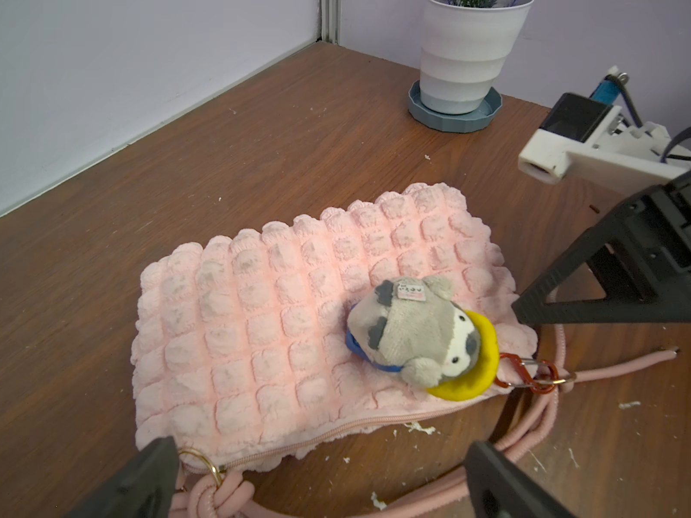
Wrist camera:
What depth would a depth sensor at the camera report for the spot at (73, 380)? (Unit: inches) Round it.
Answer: 8
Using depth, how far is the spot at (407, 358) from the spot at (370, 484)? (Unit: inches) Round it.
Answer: 3
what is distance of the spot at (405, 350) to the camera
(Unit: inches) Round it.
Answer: 7
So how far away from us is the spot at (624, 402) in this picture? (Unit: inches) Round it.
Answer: 9
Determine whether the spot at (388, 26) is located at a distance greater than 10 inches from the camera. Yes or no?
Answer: yes
